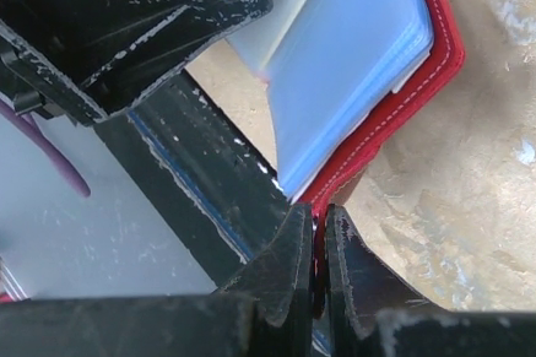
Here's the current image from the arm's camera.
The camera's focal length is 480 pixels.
In an upside-down mirrored copy of this picture, flipped only top to bottom, which half holds the part of the card holder located at 432,70: right or left? Right
Would cropping away the left half of this picture keep the wallet in view? Yes
For someone behind the camera facing the same way, is the wallet on their right-hand side? Yes
